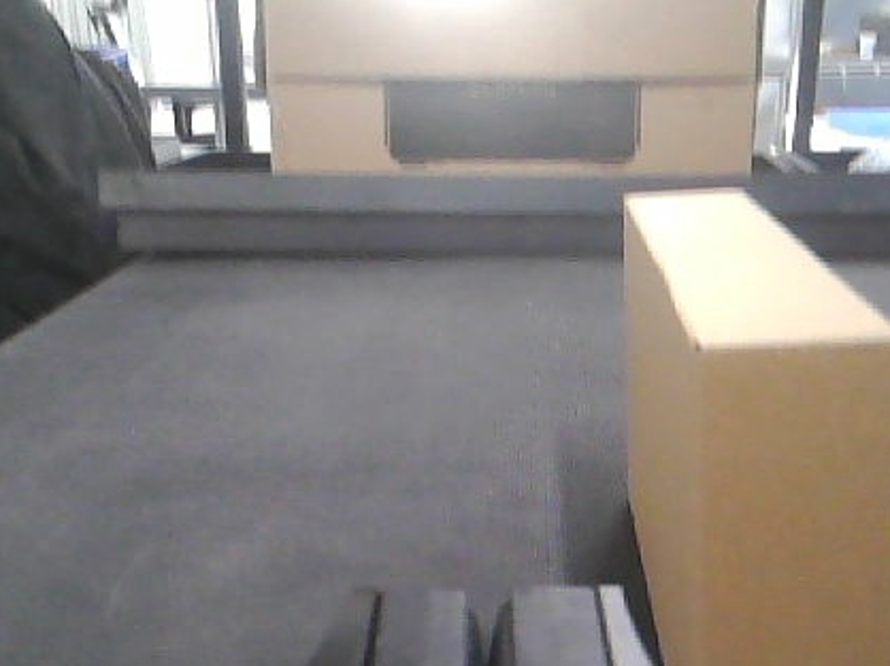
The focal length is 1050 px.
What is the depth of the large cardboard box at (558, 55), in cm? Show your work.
Actual size ≈ 46.2 cm
Edge pixels: (267, 55), (756, 55)
Apparent size = 756 - 267 = 489 px
Depth = focal length · actual size / apparent size = 1050 · 46.2 / 489 = 99.2 cm
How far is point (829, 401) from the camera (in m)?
0.27
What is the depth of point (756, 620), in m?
0.29
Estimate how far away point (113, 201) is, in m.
1.01
